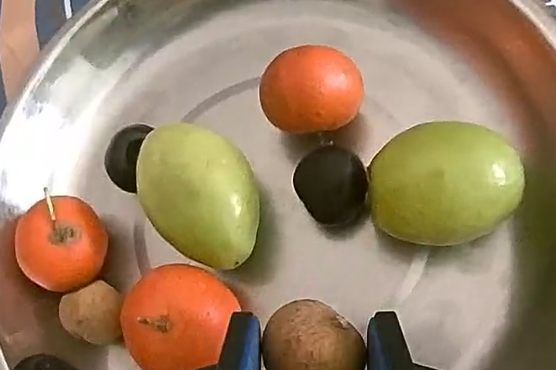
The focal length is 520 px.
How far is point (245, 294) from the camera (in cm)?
18.1
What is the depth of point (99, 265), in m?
0.181
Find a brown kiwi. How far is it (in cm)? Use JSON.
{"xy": [312, 347], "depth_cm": 11.7}
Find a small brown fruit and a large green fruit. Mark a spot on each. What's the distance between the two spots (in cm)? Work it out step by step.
Small brown fruit: at (88, 314), depth ≈ 16.8 cm
Large green fruit: at (195, 185), depth ≈ 16.0 cm
Difference in the image plane ≈ 6.2 cm
Depth difference = 16.8 - 16.0 = 0.8 cm
Total distance = √(difference in the image plane² + depth difference²) = √(6.2² + 0.8²) = 6.3 cm
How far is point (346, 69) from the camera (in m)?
0.170
